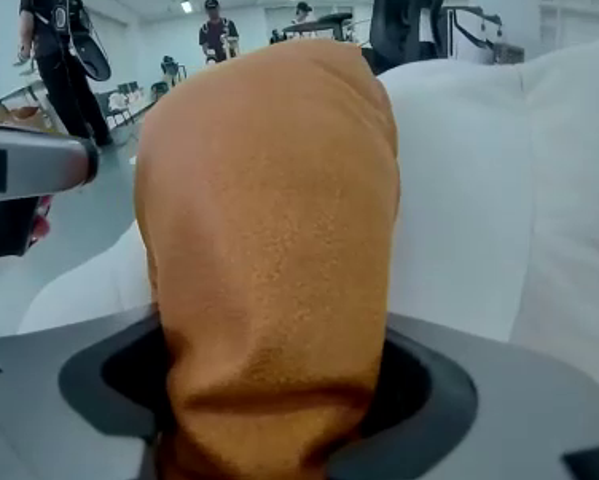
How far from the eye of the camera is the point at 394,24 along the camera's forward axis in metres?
0.76

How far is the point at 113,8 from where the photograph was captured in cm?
276.8

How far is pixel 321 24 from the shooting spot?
0.98 meters

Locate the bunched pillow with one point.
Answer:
(273, 238)

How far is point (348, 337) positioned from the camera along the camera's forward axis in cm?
16.0

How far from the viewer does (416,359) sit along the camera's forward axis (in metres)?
0.17

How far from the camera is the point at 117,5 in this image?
2.80 metres

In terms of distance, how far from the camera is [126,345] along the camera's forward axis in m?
0.15
